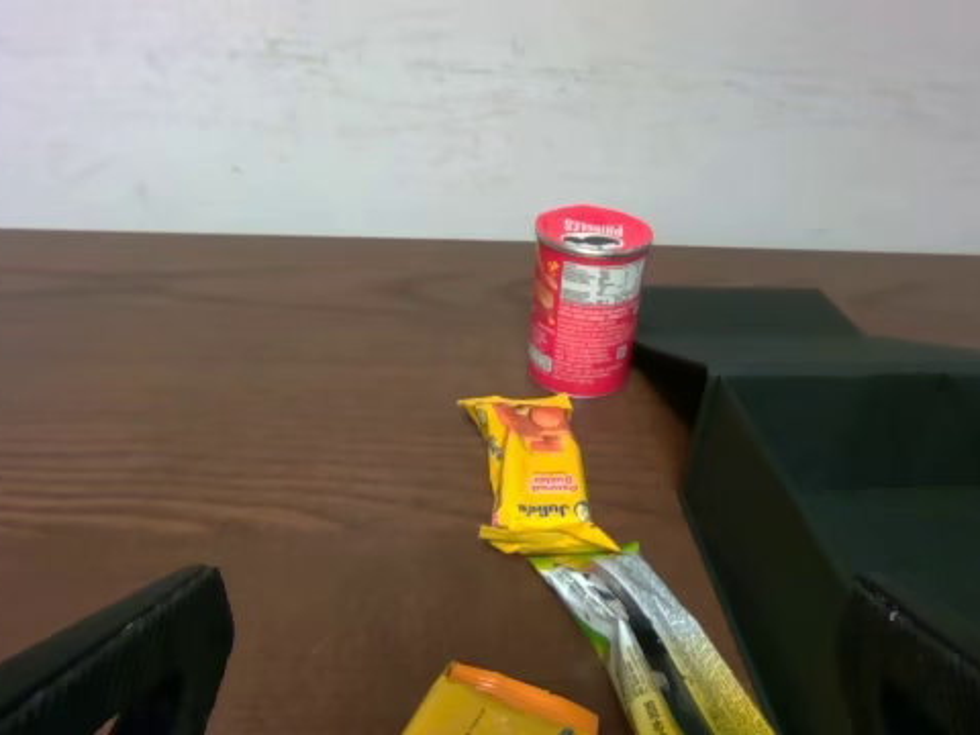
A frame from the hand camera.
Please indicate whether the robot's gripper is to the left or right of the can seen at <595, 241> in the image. Left
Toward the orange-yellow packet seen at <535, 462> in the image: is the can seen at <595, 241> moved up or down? Down
